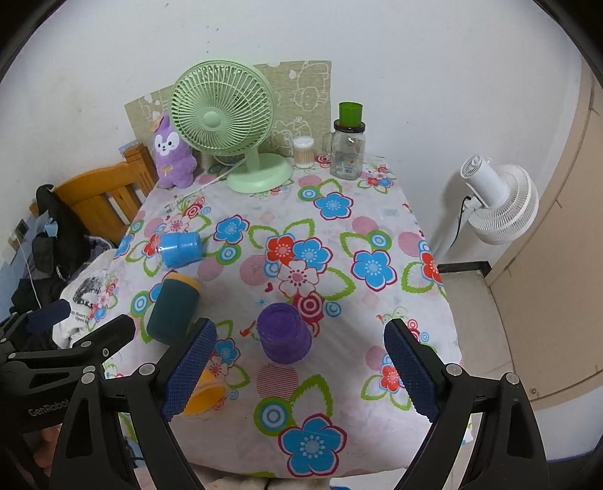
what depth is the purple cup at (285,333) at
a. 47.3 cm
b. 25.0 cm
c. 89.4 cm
b. 25.0 cm
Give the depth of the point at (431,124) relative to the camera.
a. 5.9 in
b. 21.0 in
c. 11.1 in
b. 21.0 in
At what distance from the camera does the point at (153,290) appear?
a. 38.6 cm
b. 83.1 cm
a. 38.6 cm
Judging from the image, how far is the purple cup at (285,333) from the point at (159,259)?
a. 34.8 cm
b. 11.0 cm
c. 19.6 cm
a. 34.8 cm
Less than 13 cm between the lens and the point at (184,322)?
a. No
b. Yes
a. No
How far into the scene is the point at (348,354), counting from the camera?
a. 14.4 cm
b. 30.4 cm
b. 30.4 cm
